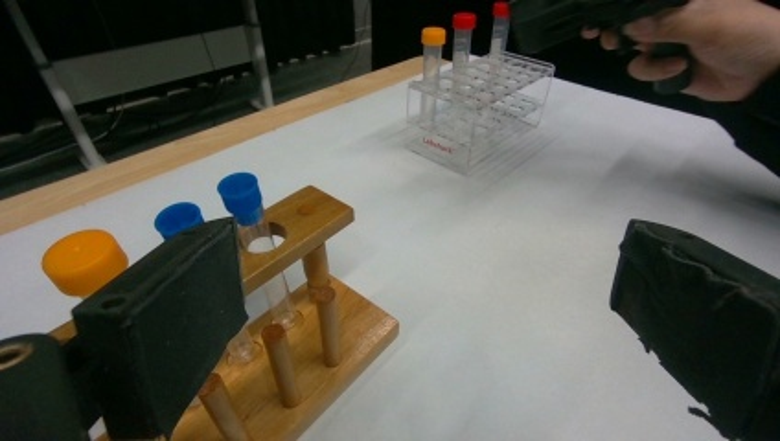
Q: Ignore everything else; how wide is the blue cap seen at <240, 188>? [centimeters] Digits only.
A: 1.5
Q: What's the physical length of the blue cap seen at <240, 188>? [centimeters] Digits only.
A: 2.2
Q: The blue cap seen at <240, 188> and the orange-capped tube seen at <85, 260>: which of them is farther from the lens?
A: blue cap
